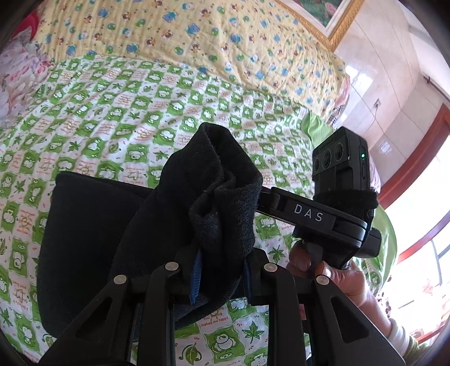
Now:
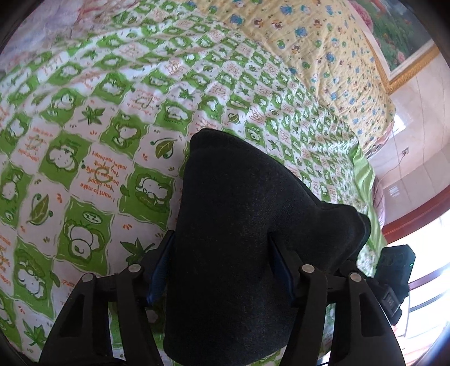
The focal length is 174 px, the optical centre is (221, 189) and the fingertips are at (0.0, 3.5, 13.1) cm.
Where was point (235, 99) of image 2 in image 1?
[121, 129]
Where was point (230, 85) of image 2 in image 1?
[118, 117]
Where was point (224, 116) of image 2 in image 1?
[104, 150]
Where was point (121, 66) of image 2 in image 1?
[34, 142]
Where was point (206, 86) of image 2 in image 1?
[93, 129]
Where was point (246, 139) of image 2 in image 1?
[123, 163]
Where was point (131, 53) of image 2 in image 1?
[42, 127]
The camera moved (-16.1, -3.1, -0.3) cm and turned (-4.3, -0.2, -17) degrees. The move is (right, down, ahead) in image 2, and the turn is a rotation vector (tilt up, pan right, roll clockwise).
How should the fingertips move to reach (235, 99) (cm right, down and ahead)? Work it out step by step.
Same point in image 1: (121, 129)
Lens distortion: too large to triangulate
Depth by eye ≈ 25.7 cm
Right of the camera ≈ 2.3 cm
Down from the camera ≈ -14.7 cm
Offset = (right, down, depth) - fingertips = (2.3, -14.7, 25.7) - (0.0, 3.5, 13.1) = (2.3, -18.2, 12.6) cm
Would the fingertips close on that exact spot? no
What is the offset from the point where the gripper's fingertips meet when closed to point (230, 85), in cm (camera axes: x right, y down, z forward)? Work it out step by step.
Same point in image 1: (118, 117)
Lens distortion: too large to triangulate
Depth by eye ≈ 26.2 cm
Right of the camera ≈ 1.6 cm
Down from the camera ≈ -17.9 cm
Offset = (right, down, depth) - fingertips = (1.6, -17.9, 26.2) - (0.0, 3.5, 13.1) = (1.6, -21.4, 13.1) cm
Would the fingertips close on that exact spot? no
